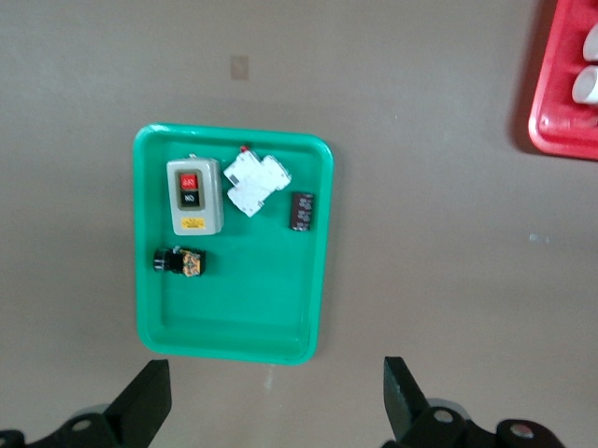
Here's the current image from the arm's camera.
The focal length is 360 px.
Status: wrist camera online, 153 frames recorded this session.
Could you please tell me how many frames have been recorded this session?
153 frames
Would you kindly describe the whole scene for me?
A green tray on a plain greyish surface holds a grey switch box with a red and a black button, a white item, and a couple of small dark parts. Part of a red tray with white rounded items shows at the upper right. Two black gripper fingers reach in from the bottom edge.
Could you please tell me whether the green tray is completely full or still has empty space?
The green tray still has plenty of empty space.
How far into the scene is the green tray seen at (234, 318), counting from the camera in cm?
about 55.3 centimetres
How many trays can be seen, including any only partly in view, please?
There are two trays in view.
